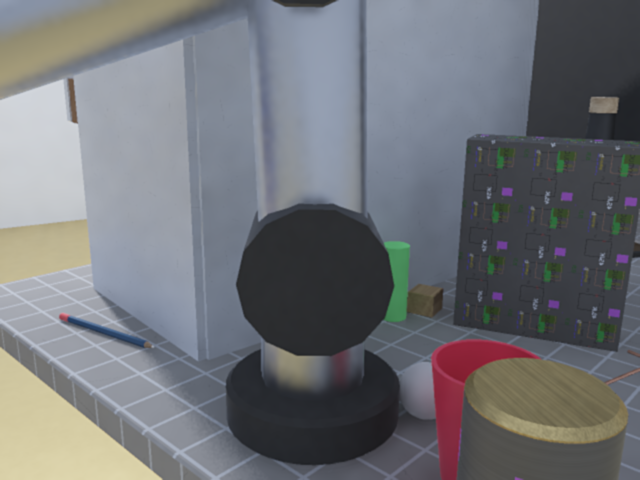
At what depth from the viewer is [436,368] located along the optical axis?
1.209 ft

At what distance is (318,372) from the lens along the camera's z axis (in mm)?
416

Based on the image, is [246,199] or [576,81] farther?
[576,81]

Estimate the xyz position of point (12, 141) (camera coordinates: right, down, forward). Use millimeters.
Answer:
(-1884, -604, 3703)

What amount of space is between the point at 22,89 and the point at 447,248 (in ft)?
1.704

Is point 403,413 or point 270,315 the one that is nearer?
point 270,315

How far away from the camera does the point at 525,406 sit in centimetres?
27.5

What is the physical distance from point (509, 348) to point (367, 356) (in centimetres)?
12.6

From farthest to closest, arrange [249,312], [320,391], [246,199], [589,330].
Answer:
[589,330]
[246,199]
[320,391]
[249,312]

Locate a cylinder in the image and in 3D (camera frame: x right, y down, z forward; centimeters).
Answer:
[400, 280], at (8.4, 4.2, 63.3)

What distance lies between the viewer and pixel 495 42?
741 mm

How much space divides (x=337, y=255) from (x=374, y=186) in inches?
11.35

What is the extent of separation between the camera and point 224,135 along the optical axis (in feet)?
1.698

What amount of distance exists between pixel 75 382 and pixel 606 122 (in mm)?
631

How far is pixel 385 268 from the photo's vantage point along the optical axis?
380mm

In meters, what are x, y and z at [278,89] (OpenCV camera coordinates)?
(-0.025, -0.092, 0.370)

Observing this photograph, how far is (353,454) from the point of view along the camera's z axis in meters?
0.409

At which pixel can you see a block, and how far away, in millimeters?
(425, 300), 656 millimeters

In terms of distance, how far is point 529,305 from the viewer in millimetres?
602
